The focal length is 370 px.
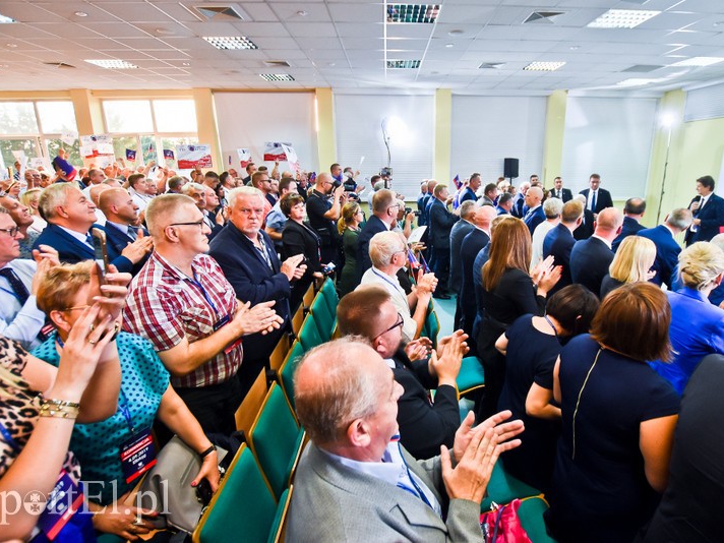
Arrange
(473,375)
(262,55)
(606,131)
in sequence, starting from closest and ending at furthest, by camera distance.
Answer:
(473,375) → (262,55) → (606,131)

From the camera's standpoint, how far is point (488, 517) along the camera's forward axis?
122 cm

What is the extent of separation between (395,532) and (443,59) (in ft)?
25.8

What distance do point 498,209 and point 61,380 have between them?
5265mm

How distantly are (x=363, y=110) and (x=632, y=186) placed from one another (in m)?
8.47

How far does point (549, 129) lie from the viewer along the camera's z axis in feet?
34.5

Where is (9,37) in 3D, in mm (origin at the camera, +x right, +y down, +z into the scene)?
(-5285, -3530, 5881)

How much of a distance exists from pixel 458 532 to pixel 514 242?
175 centimetres

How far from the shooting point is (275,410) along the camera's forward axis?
1.69m

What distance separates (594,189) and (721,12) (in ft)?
11.3

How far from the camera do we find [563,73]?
8.03 metres

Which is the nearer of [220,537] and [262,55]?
[220,537]

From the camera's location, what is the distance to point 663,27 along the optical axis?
507cm

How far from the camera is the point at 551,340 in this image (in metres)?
1.68

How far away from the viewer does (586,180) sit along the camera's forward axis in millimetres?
11011

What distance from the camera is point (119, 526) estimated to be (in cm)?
123

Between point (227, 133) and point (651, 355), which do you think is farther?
point (227, 133)

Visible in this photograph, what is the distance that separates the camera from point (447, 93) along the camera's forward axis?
1028 cm

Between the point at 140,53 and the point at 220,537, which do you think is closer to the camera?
the point at 220,537

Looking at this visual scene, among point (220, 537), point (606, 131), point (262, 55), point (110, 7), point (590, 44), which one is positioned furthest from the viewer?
point (606, 131)

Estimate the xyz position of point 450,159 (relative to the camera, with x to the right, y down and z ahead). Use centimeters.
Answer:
(265, -332, 1092)

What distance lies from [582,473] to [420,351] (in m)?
0.78

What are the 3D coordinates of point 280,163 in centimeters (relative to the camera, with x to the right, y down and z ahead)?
(-217, -291, 1016)
